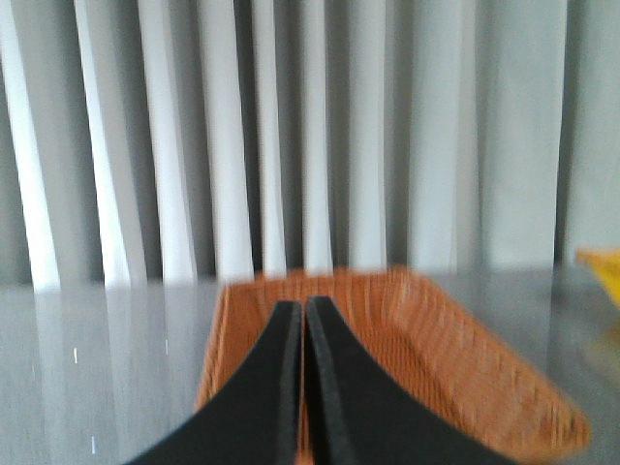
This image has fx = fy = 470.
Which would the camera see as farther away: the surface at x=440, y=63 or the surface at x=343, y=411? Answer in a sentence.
The surface at x=440, y=63 is farther.
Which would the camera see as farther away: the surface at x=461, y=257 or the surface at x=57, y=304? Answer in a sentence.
The surface at x=461, y=257 is farther.
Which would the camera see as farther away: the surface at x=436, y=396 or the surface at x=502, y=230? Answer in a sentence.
The surface at x=502, y=230 is farther.
